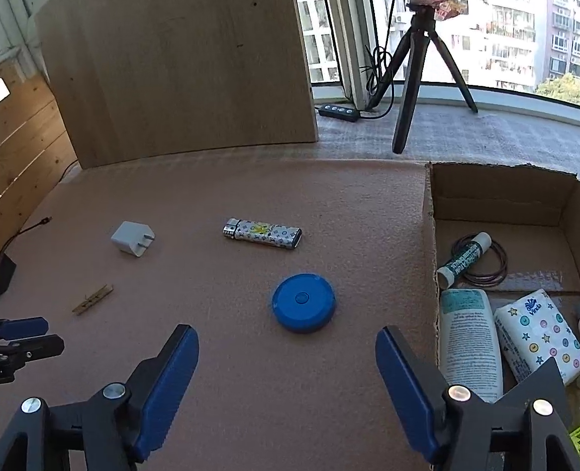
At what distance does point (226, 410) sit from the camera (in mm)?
199

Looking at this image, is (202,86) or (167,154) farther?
(167,154)

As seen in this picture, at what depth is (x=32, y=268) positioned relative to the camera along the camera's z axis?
0.386 m

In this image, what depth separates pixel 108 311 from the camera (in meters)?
0.289

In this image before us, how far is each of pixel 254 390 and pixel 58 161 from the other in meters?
0.737

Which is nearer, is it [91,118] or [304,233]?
[304,233]

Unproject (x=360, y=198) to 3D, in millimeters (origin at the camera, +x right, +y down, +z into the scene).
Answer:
(74, -40, 320)

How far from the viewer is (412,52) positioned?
31.4cm

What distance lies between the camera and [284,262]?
0.931 feet

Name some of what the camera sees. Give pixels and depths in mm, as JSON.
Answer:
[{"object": "blue round disc", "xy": [304, 302], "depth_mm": 235}, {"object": "power strip", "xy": [340, 112], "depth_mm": 449}, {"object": "tripod", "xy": [415, 66], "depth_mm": 317}, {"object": "patterned lighter", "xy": [263, 233], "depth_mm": 301}, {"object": "white charger plug", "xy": [132, 239], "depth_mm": 326}, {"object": "tissue pack", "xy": [541, 335], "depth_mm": 147}]

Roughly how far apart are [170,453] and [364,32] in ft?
1.770

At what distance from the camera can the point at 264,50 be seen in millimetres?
354

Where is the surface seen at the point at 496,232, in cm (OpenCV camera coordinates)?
(19.3, -0.5, 24.4)

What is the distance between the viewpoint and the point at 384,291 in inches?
9.45

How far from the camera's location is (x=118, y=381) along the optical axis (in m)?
0.229

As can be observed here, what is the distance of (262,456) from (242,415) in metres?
0.035

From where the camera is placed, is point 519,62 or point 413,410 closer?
point 413,410

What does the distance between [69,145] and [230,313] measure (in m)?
0.696
